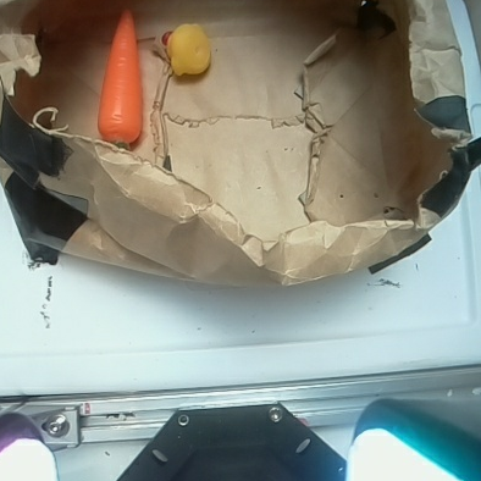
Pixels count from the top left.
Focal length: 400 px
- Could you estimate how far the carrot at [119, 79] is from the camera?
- 26.2 centimetres
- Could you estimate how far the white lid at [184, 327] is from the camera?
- 28.1 centimetres
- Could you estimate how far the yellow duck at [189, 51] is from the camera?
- 26.8 centimetres
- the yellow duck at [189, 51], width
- 3.1 centimetres
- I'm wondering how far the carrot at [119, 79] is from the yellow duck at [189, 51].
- 5.3 centimetres
